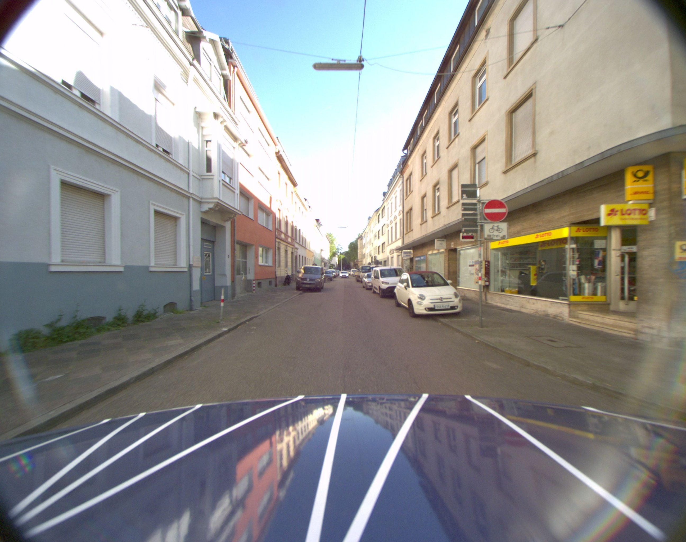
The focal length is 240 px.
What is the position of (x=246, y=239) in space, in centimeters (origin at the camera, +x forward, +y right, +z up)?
(1391, -567, 197)

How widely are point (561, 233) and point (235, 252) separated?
12.8 meters

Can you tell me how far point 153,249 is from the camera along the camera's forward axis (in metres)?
7.56

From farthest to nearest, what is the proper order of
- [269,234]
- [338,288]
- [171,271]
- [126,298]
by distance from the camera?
1. [338,288]
2. [269,234]
3. [171,271]
4. [126,298]

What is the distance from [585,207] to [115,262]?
465 inches

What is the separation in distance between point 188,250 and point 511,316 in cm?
1146

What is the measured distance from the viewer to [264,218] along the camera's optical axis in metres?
18.0

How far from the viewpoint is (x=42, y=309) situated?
4.61 metres

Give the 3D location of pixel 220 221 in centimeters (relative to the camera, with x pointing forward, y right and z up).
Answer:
(1115, -573, 240)

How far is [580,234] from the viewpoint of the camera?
20.7 feet

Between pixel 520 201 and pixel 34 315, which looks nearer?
pixel 34 315

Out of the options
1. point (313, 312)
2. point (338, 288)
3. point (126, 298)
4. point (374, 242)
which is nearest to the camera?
point (126, 298)

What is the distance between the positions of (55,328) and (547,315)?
11.9m

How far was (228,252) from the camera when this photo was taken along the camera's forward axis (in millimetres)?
11938

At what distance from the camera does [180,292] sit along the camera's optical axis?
8519 mm

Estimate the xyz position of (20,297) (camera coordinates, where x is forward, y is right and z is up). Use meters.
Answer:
(4.32, -5.81, -0.43)

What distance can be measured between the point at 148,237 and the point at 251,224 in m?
7.77

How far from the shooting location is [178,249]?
8.52m

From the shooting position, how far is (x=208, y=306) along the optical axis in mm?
10562

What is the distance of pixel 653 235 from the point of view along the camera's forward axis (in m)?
4.58

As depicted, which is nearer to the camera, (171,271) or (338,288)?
(171,271)

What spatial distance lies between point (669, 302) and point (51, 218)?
1188 cm

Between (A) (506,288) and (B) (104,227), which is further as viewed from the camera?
(A) (506,288)
